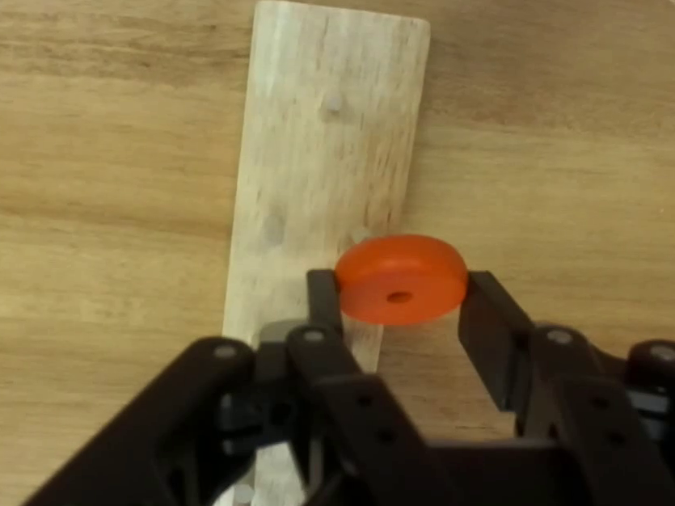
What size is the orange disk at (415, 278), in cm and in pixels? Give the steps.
True size ≈ 3.4 cm
Opposite edges: (338, 284), (466, 275)
Apparent size = √((466 − 338)² + (284 − 275)²) = 128 px
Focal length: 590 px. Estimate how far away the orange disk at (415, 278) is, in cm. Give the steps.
Distance = focal length × true size / apparent size = 590 × 3.4 / 128 = 15.7 cm
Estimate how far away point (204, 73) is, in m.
0.190
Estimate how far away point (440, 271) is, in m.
0.155
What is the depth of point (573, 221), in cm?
20.7
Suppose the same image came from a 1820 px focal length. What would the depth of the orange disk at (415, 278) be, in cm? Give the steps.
Distance = focal length × true size / apparent size = 1820 × 3.4 / 128 = 48.3 cm
